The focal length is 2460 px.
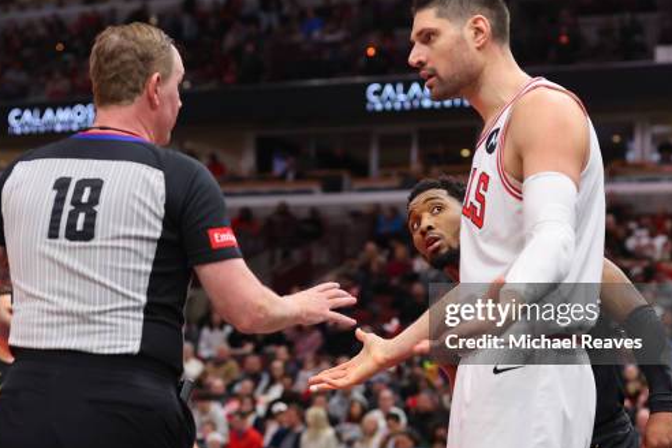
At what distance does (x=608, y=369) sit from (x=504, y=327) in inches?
75.1

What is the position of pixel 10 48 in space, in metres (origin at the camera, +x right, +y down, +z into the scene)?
(-9.05, -4.87, 68.39)

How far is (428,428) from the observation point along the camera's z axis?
30423 millimetres

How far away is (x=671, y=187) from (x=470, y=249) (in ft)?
140

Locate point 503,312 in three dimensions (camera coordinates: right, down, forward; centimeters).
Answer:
(46, 24, 683)

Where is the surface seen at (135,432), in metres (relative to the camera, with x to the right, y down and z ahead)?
(-0.57, 0.60, 7.03)

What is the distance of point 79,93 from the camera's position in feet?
203

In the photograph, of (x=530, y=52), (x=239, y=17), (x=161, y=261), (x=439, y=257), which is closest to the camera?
(x=161, y=261)

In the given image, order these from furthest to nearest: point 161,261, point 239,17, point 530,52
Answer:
point 239,17
point 530,52
point 161,261

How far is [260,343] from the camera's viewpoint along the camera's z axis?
41.7m

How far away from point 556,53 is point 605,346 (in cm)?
4449

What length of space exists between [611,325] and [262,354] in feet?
104

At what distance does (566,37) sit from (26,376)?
1815 inches

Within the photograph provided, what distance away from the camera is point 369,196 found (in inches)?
2221

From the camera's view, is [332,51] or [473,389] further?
[332,51]

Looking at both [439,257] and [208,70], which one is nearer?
[439,257]

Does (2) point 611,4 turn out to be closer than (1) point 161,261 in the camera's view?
No

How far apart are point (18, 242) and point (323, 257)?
158ft

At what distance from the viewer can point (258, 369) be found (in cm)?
3788

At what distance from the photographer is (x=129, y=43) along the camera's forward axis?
7.42 metres

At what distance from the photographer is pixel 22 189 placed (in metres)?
7.41

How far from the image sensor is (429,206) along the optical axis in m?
9.56

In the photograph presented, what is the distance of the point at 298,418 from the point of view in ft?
106
